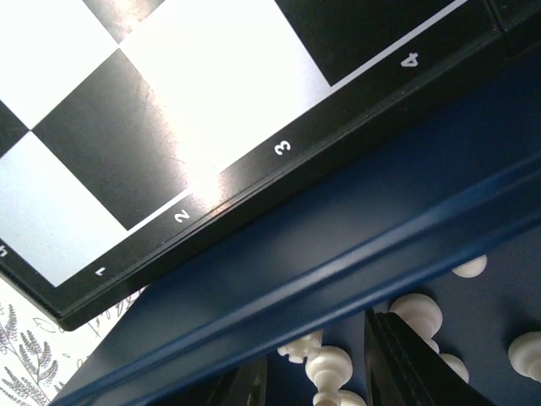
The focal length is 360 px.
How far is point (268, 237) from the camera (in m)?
0.078
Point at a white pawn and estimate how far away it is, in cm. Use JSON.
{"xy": [330, 368], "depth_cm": 11.8}
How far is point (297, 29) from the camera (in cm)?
7.0
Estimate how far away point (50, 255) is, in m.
0.099
